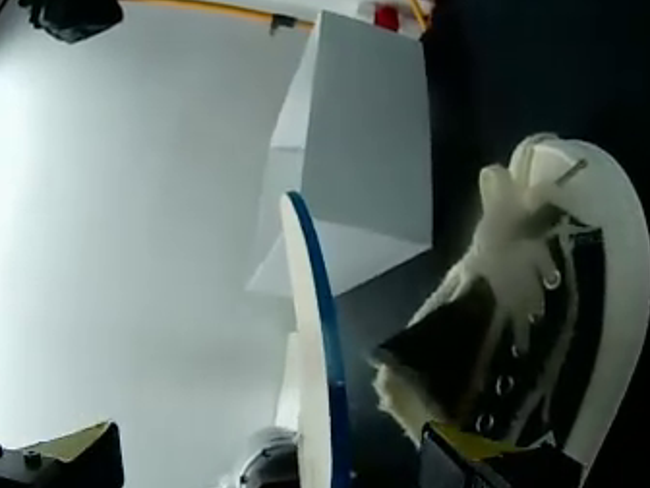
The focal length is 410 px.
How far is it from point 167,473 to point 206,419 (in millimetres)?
287

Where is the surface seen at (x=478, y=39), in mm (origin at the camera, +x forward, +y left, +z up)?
(362, -162, 211)

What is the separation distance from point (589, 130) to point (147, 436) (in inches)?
64.90

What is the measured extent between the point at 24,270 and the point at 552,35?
1.80 metres

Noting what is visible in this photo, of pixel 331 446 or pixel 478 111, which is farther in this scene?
pixel 478 111

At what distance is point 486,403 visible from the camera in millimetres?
151

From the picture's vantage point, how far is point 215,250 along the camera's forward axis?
1597 mm

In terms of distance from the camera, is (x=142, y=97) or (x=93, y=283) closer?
(x=93, y=283)

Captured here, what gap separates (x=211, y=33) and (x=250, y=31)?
0.19 metres

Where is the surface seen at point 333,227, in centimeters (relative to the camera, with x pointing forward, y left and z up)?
(37.8, -0.8, 1.5)

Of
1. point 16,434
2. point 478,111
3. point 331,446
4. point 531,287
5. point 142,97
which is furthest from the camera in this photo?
point 142,97

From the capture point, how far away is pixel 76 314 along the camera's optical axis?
138.3cm

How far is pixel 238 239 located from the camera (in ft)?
5.36

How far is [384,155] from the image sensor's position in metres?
0.41

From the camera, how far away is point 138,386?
4.582ft

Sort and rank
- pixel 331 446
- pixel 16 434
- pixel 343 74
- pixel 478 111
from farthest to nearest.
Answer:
pixel 16 434 > pixel 343 74 > pixel 478 111 > pixel 331 446

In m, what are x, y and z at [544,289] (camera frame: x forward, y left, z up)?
(0.164, -0.099, -0.018)

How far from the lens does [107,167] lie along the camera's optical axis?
5.054ft

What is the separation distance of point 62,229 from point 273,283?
1.29m

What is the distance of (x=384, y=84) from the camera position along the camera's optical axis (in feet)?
1.45

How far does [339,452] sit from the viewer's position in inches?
4.89

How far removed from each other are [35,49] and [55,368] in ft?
5.32

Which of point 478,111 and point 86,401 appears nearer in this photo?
point 478,111
